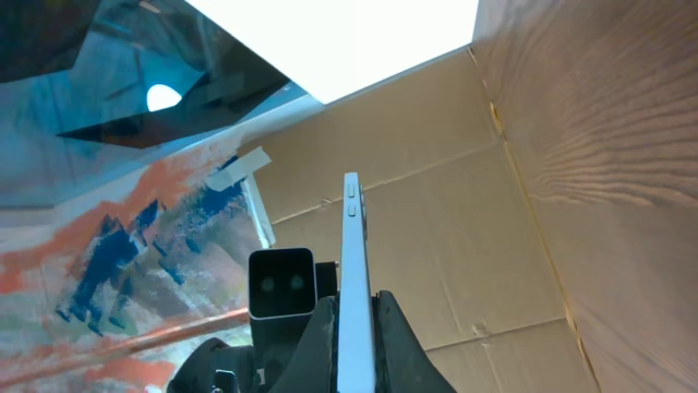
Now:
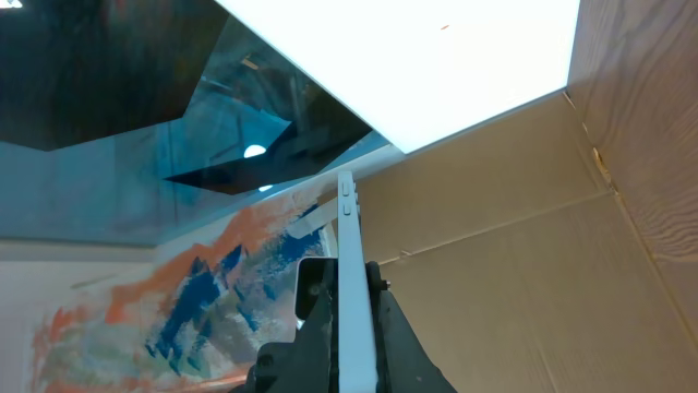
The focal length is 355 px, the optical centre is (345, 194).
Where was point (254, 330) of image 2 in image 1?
[180, 283]
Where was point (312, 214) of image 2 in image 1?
[232, 166]
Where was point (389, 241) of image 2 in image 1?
[311, 190]
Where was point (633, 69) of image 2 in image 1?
[521, 39]
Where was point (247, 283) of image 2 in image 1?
[167, 238]
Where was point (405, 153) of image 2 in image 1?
[323, 103]
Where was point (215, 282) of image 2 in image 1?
[131, 239]
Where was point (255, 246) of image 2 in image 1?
[173, 200]
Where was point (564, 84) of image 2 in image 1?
[469, 41]
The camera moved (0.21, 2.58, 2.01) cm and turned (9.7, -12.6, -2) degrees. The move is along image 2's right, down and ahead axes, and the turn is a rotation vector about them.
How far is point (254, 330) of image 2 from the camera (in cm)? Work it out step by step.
In image 1: (180, 283)
Lens distortion: small
Corrected for the turn = (180, 283) rotated by (-9.7, 12.6, 2) degrees = (257, 336)
Shift in y = 336 - 330 = 6 px, too small to triangulate
Depth by eye ≈ 94.4 cm
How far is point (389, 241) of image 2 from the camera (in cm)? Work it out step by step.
In image 1: (311, 190)
Lens distortion: small
Corrected for the turn = (311, 190) rotated by (-9.7, 12.6, 2) degrees = (389, 251)
Shift in y = 251 - 241 = 10 px
Pixels from centre = 251 - 194 = 57 px
Depth = (focal length · move down - pixels from centre · move ahead) / shift = (355 · 2.58 - 57 · 2.01) / 10 = (915.9 - 114.57) / 10 = 801.33 / 10 = 80.1 cm
